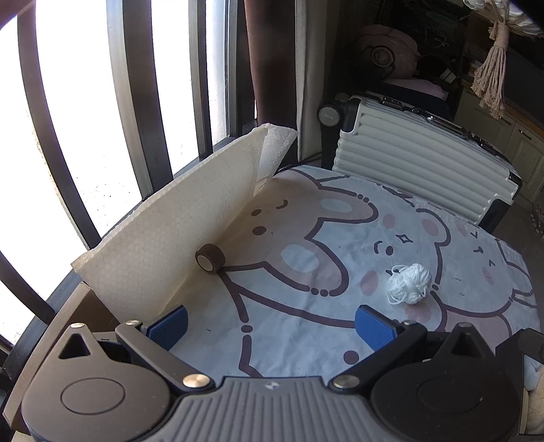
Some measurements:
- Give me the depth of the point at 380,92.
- 23.9 in
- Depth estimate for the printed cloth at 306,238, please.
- 17.5 in
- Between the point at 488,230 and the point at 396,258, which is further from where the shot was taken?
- the point at 488,230
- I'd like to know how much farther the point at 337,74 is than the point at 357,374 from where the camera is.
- 23.6 in
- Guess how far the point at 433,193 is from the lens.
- 20.4 in
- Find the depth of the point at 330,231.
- 18.1 in
